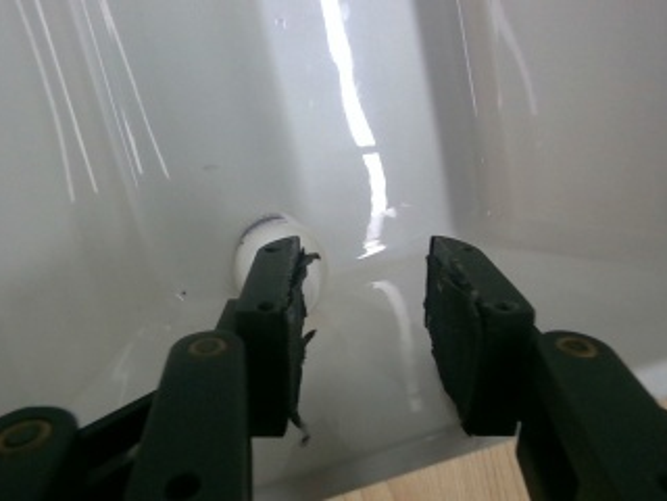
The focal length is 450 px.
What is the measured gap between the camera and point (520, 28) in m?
0.19

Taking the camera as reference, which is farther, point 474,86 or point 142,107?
point 474,86

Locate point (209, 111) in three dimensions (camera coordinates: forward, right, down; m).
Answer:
(0.186, -0.051, -0.057)

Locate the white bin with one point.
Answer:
(44,209)

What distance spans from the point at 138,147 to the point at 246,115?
0.151 ft

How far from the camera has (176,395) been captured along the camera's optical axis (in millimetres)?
61

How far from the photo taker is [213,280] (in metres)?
0.20

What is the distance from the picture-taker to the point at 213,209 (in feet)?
0.63

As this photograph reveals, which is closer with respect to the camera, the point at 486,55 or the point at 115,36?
the point at 115,36

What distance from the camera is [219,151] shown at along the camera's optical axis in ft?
0.62

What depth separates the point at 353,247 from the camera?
0.20 meters

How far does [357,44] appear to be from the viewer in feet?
0.63

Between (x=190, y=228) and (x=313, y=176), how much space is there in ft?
0.19

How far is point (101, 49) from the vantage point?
0.18 metres

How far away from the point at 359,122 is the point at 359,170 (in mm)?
21

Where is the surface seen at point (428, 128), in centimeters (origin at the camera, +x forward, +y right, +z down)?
(20.3, 4.2, -5.5)

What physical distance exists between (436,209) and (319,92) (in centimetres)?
7.3
